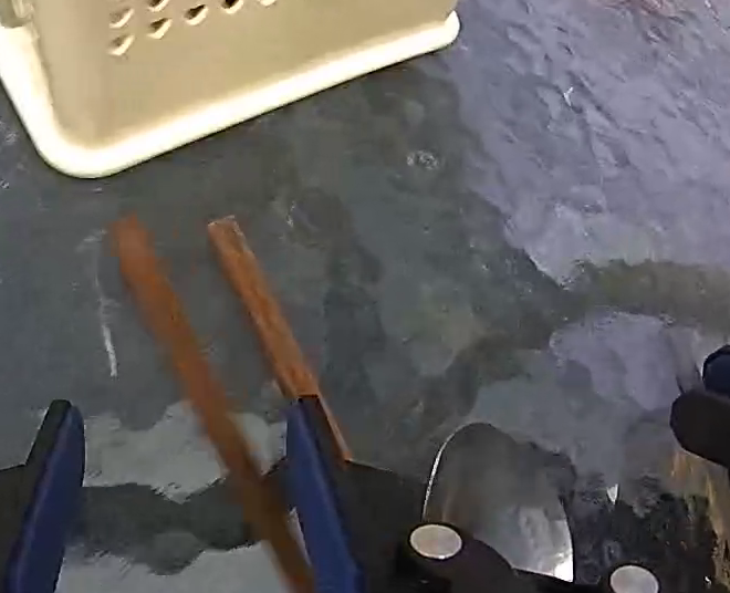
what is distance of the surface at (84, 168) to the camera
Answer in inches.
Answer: 5.7 in.
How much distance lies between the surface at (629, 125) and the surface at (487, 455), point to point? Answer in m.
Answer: 0.133 m.
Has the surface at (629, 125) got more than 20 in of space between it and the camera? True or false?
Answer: False.
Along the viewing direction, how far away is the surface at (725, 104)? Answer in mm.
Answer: 248 mm.
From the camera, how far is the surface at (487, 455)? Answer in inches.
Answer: 5.7 in.
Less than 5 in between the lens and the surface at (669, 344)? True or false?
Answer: False.
